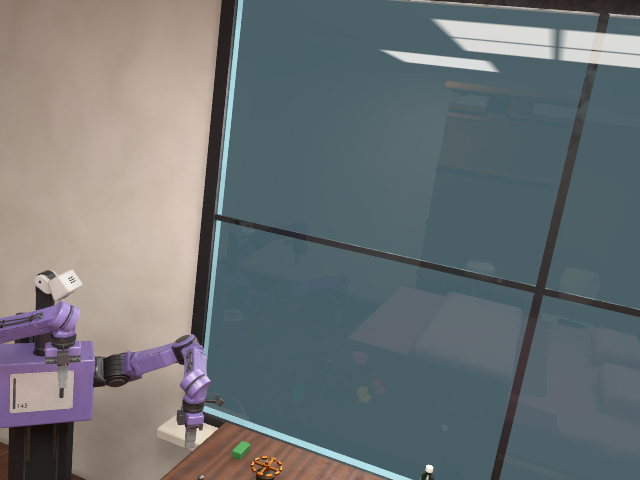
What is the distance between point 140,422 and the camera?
2852 millimetres

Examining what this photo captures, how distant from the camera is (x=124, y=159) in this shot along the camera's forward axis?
2.627 meters

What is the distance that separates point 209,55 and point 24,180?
1.210 m

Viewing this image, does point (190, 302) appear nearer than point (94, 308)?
Yes

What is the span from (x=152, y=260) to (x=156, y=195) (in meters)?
0.303

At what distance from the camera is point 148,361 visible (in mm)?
2097

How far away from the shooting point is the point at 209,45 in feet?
7.798

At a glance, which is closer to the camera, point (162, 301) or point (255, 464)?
point (255, 464)

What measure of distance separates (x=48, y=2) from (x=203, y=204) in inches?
47.12

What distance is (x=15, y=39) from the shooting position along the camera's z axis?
2.745 metres

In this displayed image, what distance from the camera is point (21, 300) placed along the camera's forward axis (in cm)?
301.5

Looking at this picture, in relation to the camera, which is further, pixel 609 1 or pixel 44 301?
pixel 44 301

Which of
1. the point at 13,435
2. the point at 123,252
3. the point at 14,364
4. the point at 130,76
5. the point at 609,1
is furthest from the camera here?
the point at 123,252

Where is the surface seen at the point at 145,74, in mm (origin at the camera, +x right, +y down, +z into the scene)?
(-754, -715, 2512)

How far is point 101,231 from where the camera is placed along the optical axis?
2.745m

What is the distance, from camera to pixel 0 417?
6.480 feet

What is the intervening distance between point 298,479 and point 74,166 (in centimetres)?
174.0

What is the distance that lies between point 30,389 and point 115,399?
94.3 cm

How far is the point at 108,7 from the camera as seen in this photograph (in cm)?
252.5

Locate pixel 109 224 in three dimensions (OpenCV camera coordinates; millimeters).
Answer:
(-985, -73, 2720)

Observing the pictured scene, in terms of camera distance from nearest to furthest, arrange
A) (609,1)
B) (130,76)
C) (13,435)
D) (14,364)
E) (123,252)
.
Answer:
1. (609,1)
2. (14,364)
3. (13,435)
4. (130,76)
5. (123,252)

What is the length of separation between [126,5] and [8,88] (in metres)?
0.797

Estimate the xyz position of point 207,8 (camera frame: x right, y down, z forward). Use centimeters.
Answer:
(-45.5, -93.7, 235.3)
